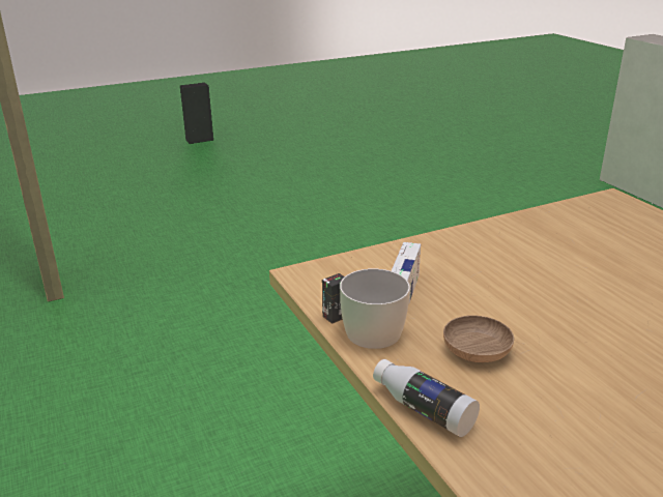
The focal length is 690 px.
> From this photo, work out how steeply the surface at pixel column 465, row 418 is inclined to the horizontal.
89°
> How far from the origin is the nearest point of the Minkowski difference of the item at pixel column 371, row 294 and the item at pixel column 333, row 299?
0.2 in
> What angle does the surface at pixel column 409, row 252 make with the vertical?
90°
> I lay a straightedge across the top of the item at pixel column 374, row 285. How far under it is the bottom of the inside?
3.0 in
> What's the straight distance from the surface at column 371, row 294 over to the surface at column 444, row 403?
10.2 in
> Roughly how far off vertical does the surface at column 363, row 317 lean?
3°
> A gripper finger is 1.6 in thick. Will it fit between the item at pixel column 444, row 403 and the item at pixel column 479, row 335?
yep
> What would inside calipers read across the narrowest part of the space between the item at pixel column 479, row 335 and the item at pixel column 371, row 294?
2.1 in
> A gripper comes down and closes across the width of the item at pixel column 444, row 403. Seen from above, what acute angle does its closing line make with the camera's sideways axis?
46°
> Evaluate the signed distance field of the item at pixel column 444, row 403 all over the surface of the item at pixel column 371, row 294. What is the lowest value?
2.4 in
